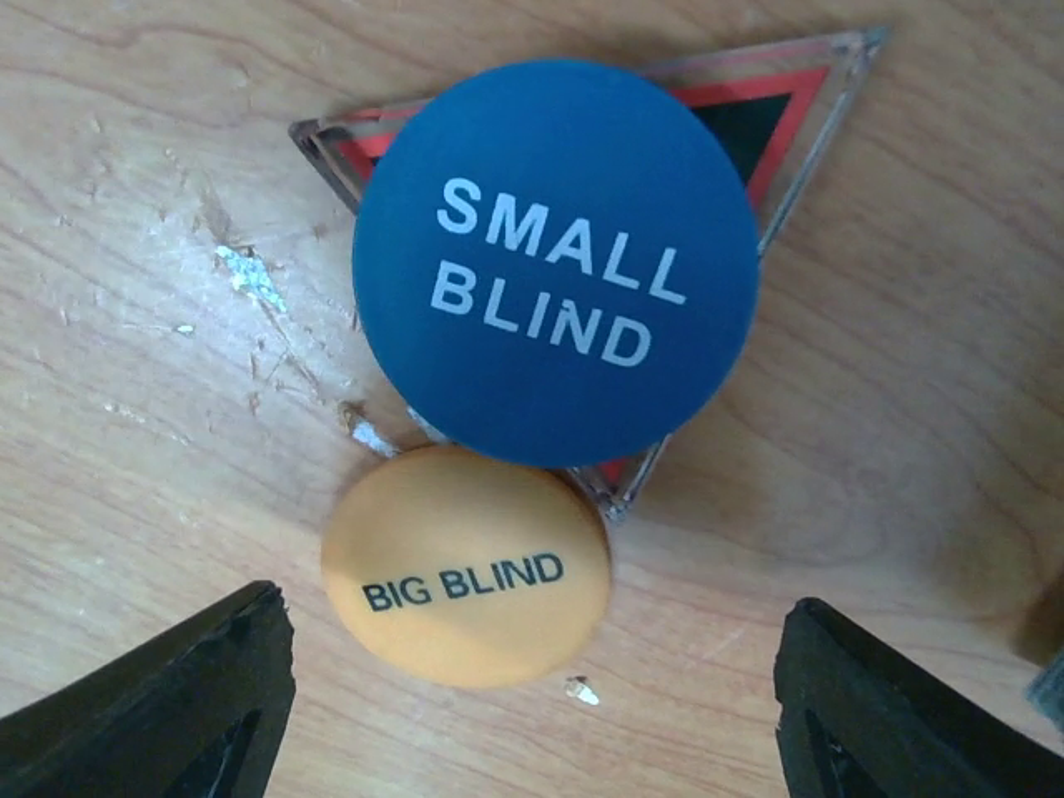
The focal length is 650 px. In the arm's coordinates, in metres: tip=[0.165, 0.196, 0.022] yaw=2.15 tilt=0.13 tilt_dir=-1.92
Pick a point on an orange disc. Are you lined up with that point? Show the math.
Orange disc: at (467, 561)
Where the gripper would land: (546, 573)
Gap right in the image ≈ -0.013 m
Gap up in the image ≈ 0.002 m
Image right, in the arm's axes = (cos(yaw), sin(yaw)) = (cos(2.15), sin(2.15)) = (-0.547, 0.837)
Image up, in the arm's axes = (-sin(yaw), cos(yaw)) = (-0.837, -0.547)
Move = gap right * image right + gap up * image up = -0.013 * (-0.547, 0.837) + 0.002 * (-0.837, -0.547) = (0.005, -0.012) m
Goal = tip + move = (0.165, 0.196) + (0.005, -0.012) = (0.170, 0.184) m
Distance to move = sqrt(0.005^2 + (-0.012)^2) = 0.013 m
Lined up (within 0.02 m)? 0.013 < 0.02, so yes
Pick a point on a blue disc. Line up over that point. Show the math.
Blue disc: at (556, 236)
Where the gripper would land: (546, 573)
Gap right in the image ≈ 0.002 m
Gap up in the image ≈ 0.055 m
Image right, in the arm's axes = (cos(yaw), sin(yaw)) = (cos(2.15), sin(2.15)) = (-0.547, 0.837)
Image up, in the arm's axes = (-sin(yaw), cos(yaw)) = (-0.837, -0.547)
Move = gap right * image right + gap up * image up = 0.002 * (-0.547, 0.837) + 0.055 * (-0.837, -0.547) = (-0.047, -0.028) m
Goal = tip + move = (0.165, 0.196) + (-0.047, -0.028) = (0.118, 0.168) m
Distance to move = sqrt((-0.047)^2 + (-0.028)^2) = 0.055 m
Lined up before moving (within 0.02 m)? 0.055 >= 0.02, so no
